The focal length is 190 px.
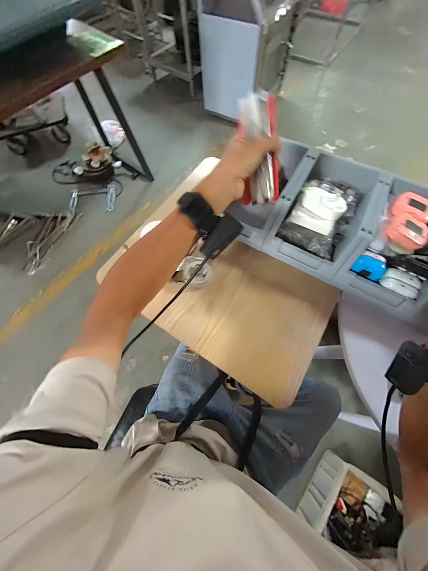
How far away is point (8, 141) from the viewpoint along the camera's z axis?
1.601 metres

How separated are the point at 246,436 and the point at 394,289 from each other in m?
0.471

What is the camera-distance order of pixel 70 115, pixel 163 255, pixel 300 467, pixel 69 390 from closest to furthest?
pixel 69 390
pixel 163 255
pixel 300 467
pixel 70 115

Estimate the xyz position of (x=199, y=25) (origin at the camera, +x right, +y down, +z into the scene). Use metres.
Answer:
(-0.105, -1.885, 1.377)

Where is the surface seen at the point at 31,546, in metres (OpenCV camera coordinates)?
(-0.102, 0.146, 0.106)

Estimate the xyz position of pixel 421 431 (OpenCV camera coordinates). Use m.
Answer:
(0.284, 0.201, 0.261)

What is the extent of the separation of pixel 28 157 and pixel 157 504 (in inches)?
106.29

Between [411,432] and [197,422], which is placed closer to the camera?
[411,432]

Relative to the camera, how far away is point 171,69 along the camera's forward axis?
193.5 cm

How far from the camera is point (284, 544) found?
200mm

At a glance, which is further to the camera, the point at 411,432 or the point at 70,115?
the point at 70,115

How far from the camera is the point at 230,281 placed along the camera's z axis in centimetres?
43.9

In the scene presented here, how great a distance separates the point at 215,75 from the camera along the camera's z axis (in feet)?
5.126

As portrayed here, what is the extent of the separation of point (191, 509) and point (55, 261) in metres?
1.609

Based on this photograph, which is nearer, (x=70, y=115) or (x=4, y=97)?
(x=4, y=97)

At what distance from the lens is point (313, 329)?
0.390 metres

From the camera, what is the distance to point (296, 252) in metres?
0.398

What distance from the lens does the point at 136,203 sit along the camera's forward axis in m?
1.493

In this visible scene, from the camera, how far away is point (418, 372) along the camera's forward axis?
9.06 inches

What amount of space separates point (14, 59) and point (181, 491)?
1.485 m

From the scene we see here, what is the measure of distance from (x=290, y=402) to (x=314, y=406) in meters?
0.292

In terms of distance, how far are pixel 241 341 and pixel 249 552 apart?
25.3 cm

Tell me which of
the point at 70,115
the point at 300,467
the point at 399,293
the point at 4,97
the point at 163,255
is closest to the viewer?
the point at 163,255
